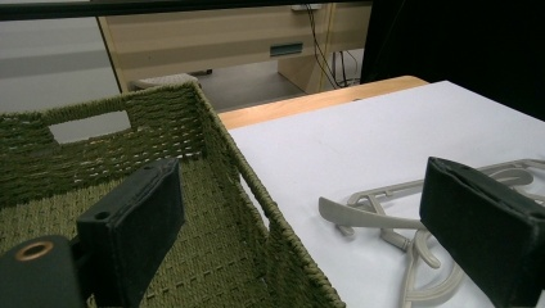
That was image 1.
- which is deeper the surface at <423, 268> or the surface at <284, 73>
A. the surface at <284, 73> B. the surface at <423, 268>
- A
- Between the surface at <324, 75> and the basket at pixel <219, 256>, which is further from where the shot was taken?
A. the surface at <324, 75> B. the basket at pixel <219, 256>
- A
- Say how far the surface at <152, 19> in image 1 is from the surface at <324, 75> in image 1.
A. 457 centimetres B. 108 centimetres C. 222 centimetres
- B
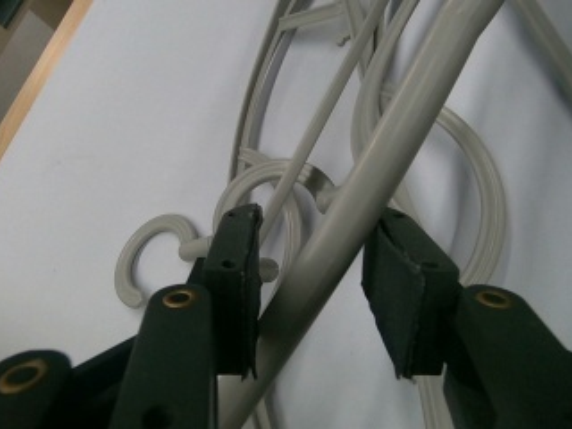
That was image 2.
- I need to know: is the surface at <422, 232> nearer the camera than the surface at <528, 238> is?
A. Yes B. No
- A
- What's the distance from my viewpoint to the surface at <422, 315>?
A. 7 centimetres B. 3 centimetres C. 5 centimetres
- A
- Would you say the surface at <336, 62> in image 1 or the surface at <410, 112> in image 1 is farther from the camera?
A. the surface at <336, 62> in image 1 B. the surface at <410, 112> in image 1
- A
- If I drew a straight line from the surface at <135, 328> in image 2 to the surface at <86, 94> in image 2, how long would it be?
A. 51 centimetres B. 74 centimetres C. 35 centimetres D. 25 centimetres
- D
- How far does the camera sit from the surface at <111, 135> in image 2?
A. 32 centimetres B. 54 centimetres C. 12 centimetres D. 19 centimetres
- A
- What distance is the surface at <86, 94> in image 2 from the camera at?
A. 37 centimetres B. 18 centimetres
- A
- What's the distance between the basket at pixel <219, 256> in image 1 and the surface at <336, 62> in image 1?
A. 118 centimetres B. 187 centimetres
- B
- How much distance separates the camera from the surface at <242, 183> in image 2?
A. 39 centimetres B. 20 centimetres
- B
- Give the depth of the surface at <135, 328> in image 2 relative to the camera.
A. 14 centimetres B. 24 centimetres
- B
